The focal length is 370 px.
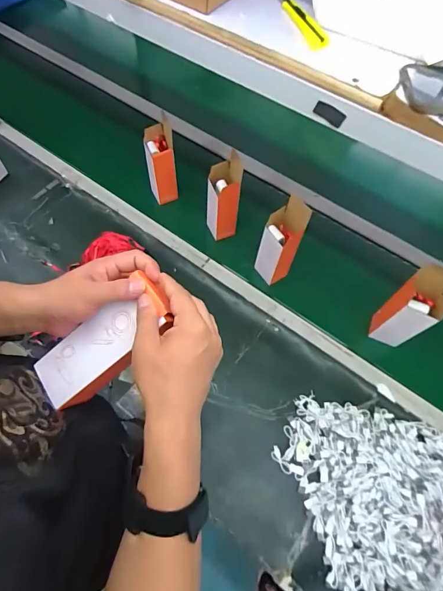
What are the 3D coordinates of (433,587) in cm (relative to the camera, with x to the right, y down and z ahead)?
(35.2, 48.5, 65.7)

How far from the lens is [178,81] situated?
1.401 metres

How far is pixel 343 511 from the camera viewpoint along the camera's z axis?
2.241 feet

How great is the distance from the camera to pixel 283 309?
2.955 feet

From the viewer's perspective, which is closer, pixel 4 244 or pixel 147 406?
pixel 147 406

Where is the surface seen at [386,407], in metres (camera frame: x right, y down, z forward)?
(0.343, 0.232, 0.804)

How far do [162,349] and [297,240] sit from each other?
0.518 m

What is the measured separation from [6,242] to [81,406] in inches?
25.92

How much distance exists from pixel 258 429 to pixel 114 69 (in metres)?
1.430

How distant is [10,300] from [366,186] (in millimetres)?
1166

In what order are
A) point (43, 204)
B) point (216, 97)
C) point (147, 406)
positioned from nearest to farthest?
point (147, 406) < point (43, 204) < point (216, 97)

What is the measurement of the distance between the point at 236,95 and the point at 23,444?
1.358m

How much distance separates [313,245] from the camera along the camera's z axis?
104.1 centimetres

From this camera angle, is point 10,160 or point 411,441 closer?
point 411,441

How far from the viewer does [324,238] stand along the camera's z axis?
1022 millimetres

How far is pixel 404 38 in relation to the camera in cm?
45.1

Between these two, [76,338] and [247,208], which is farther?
[247,208]

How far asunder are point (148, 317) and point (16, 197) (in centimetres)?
83.6

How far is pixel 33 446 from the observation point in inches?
13.00

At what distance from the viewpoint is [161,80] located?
1.411 meters

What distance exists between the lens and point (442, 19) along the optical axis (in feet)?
1.426

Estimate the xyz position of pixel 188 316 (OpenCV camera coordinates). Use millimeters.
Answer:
(-31, 19, 347)

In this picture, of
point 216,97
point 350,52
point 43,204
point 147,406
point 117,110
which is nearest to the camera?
point 147,406
